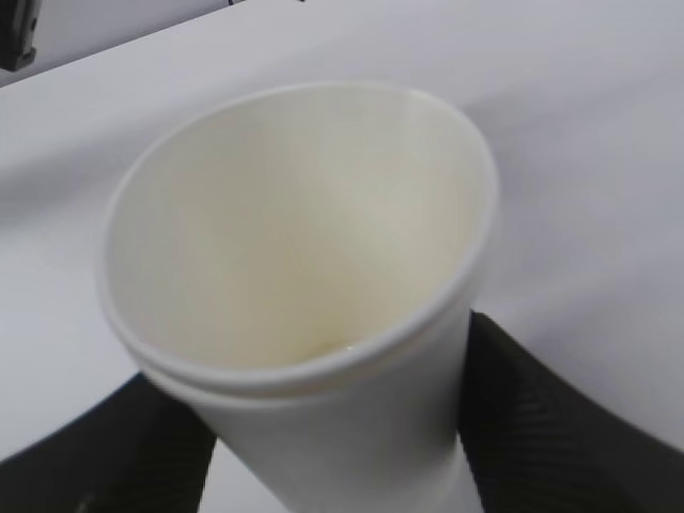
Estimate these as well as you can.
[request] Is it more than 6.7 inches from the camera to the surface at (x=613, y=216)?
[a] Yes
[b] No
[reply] a
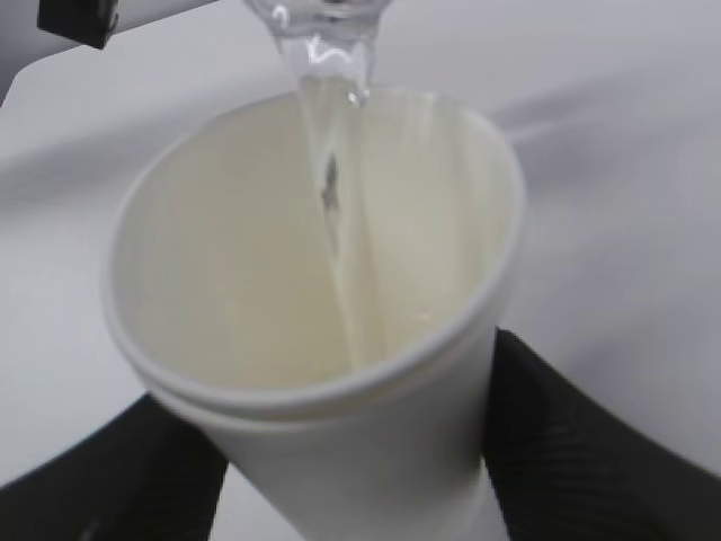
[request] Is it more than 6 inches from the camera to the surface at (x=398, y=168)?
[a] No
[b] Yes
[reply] a
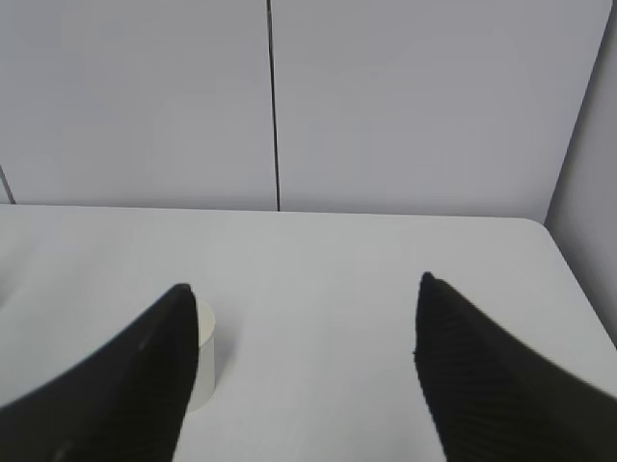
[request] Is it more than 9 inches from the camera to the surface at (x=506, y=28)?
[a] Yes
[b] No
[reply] a
